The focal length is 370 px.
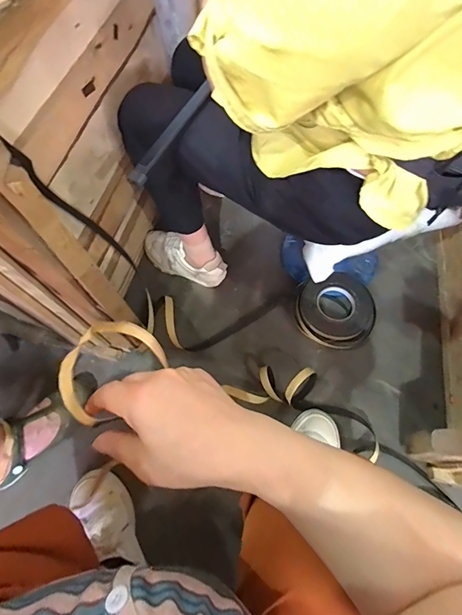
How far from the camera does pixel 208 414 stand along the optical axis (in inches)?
9.73

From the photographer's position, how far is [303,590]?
0.953 ft

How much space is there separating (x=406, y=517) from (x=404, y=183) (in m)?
0.326

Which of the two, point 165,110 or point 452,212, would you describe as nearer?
point 165,110

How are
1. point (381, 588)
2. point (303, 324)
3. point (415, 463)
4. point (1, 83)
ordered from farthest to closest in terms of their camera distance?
point (303, 324), point (415, 463), point (1, 83), point (381, 588)

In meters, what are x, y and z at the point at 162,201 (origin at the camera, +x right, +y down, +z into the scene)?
(-0.127, -0.201, 0.675)

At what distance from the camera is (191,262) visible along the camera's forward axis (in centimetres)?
81.6

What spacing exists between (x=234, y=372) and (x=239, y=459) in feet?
1.809

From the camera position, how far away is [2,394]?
2.535 ft

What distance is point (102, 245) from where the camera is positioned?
0.702 meters

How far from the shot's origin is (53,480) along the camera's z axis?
0.740m

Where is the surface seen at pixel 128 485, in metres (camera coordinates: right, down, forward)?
(-0.182, 0.314, 0.705)

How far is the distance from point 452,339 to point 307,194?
499 millimetres

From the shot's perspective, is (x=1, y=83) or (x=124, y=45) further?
(x=124, y=45)

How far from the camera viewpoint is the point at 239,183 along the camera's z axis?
0.507 m

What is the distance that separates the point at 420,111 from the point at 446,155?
4.34 inches

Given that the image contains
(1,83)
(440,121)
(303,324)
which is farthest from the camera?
(303,324)

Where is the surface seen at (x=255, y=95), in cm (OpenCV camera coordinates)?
(2.0, -17.3, 28.0)

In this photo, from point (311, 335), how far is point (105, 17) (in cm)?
71.0

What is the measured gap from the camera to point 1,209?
1.205 feet

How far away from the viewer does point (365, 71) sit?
248mm

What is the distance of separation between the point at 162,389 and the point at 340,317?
639mm

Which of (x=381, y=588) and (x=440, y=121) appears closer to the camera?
(x=381, y=588)
